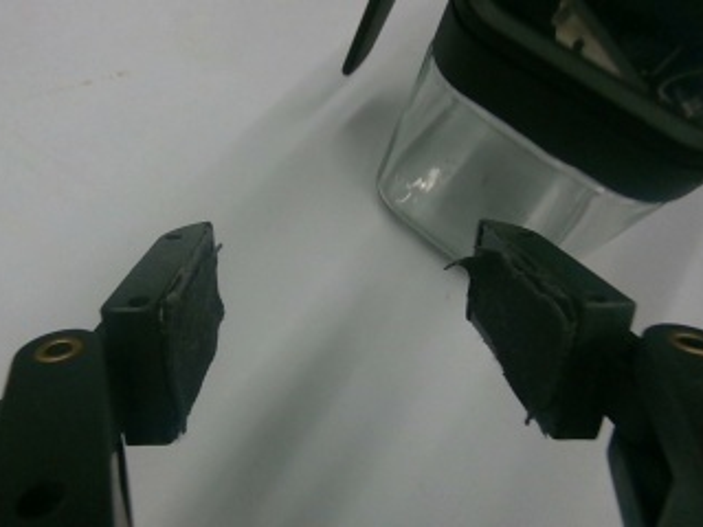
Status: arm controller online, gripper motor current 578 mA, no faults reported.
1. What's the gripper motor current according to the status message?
The gripper motor current is 578 mA.
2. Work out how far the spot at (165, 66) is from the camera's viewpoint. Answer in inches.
7.6
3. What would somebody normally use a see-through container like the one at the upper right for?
Holding or storing things.
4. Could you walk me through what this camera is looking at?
Two dark gripper fingers with worn, ragged pads reach in from the left and right over a pale, smooth surface. Behind the right finger is a clear container with a black upper part, and some items can be seen inside its open top. The tip of another dark object pokes in at the top edge.
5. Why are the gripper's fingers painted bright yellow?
They aren't yellow; they're dark, nearly black.
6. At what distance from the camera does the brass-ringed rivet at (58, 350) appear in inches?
2.7
